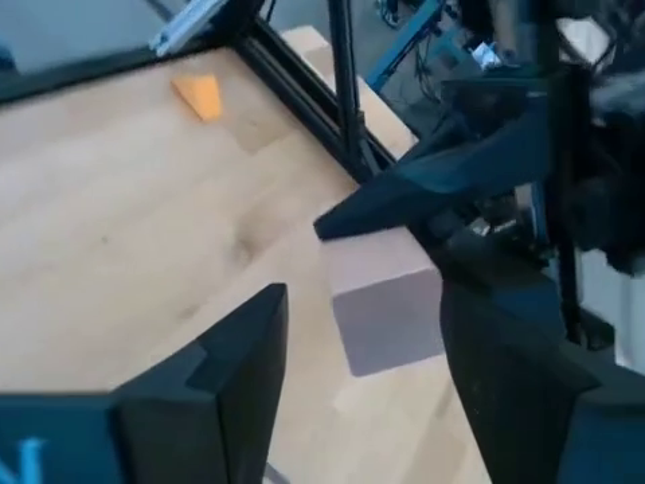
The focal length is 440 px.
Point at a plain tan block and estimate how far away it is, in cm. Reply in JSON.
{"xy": [383, 273], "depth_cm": 12.7}
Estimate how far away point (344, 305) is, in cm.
12.7
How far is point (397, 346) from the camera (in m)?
0.133
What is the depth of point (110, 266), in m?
0.347
